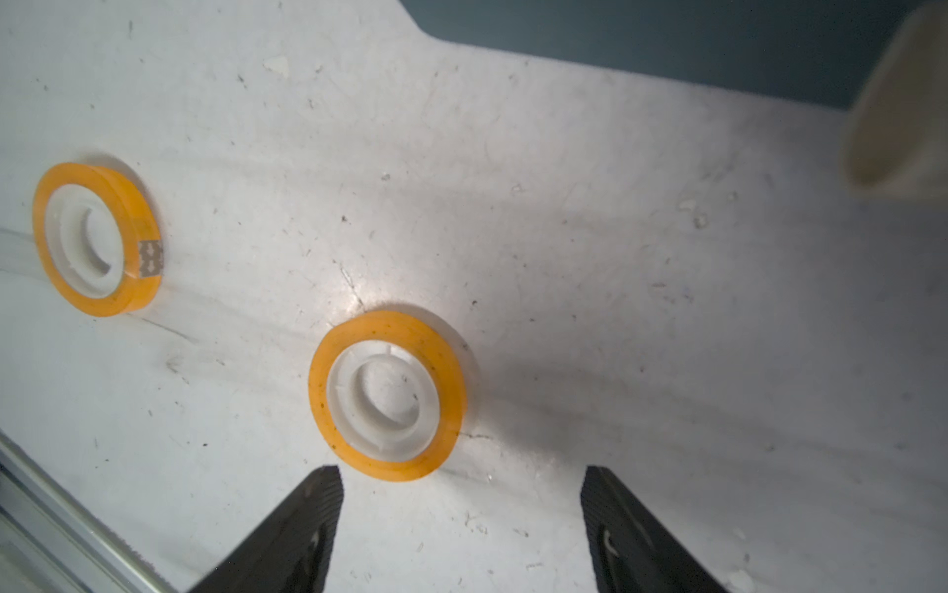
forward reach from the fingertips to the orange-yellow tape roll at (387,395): 26 mm.
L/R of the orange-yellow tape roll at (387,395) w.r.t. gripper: Left.
